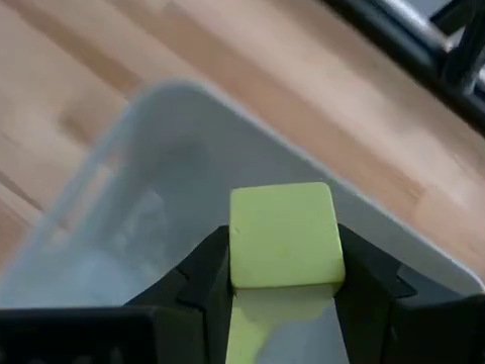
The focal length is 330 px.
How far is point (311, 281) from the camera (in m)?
0.083
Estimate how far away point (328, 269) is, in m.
0.084
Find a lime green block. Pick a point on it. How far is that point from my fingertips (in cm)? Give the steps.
Where the fingertips would meet: at (279, 238), depth ≈ 10.9 cm
Lime green block: at (285, 241), depth ≈ 9.0 cm
Forward = object depth - fingertip depth = 9.0 - 10.9 = -1.9 cm
Right of the fingertips ≈ 0.0 cm
Down from the fingertips ≈ -0.2 cm
Straight-line distance = √(forward² + right² + down²) = √((-1.9)² + 0.0² + (-0.2)²) = 1.9 cm
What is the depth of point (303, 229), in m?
0.091
